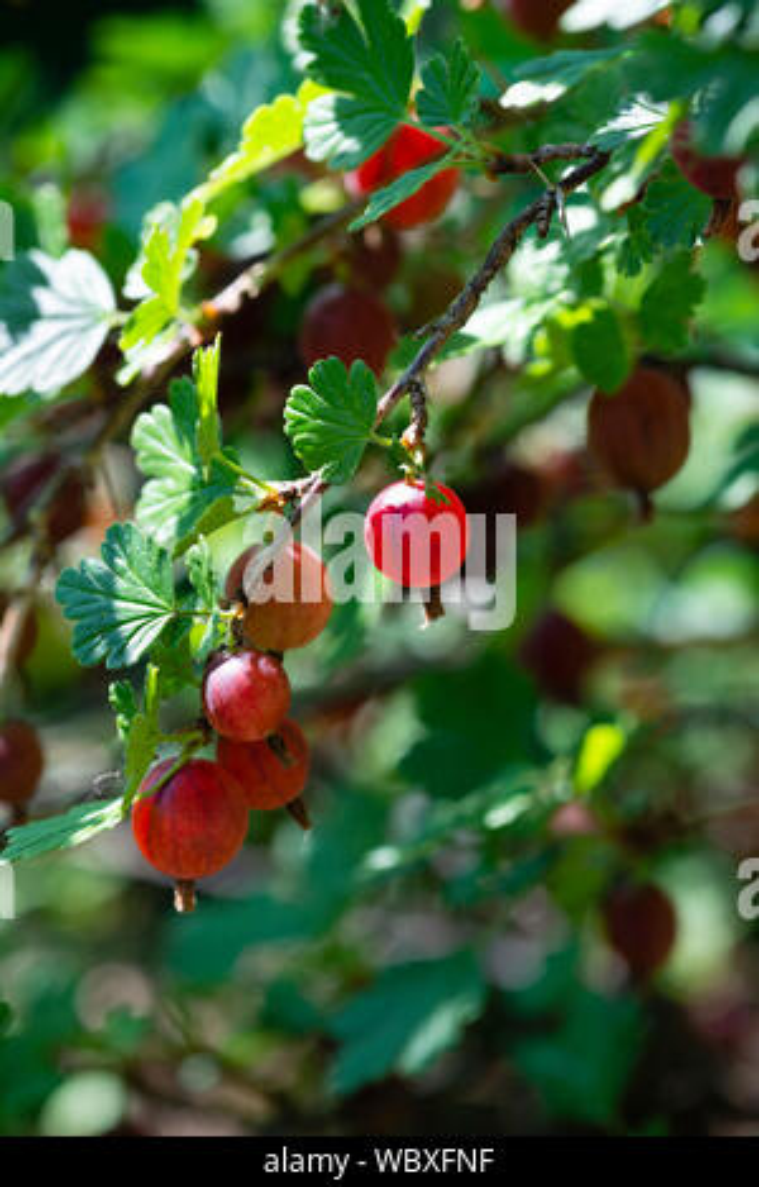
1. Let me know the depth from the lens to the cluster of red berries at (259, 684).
24.8 cm
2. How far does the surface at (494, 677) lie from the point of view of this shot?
43.1 cm
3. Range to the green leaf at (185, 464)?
27.6 cm
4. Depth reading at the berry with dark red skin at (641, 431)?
32.6 cm
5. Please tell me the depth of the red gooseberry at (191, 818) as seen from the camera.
25.7 cm
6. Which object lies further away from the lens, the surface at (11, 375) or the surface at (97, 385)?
the surface at (97, 385)
